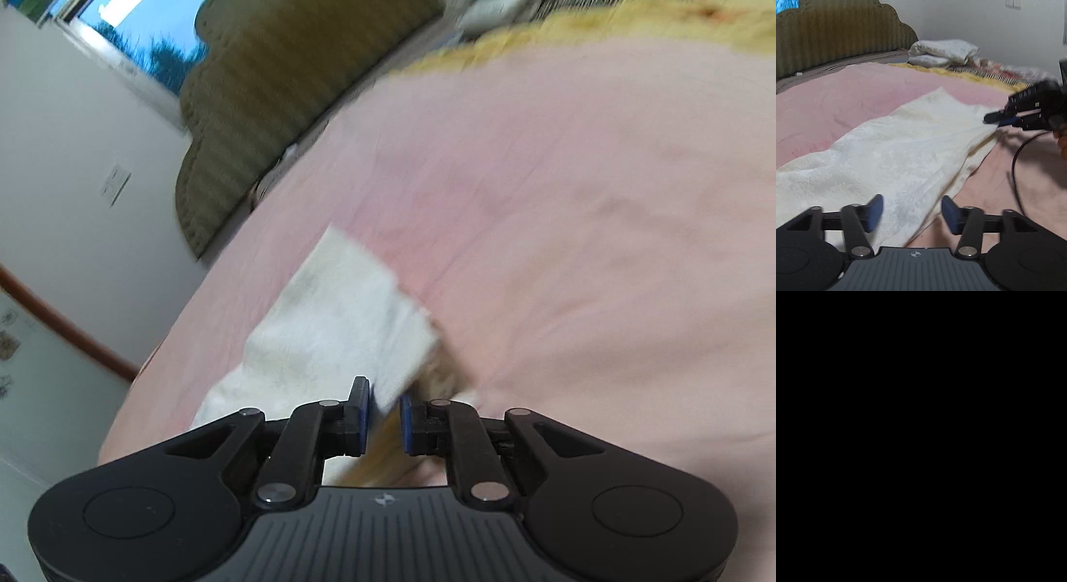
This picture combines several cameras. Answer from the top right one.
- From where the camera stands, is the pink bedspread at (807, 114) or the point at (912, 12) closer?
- the pink bedspread at (807, 114)
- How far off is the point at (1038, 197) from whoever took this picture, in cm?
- 18.0cm
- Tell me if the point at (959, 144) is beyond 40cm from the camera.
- no
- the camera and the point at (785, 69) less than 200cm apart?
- yes
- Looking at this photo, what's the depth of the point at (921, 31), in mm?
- 1910mm
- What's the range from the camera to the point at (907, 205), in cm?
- 16.1cm
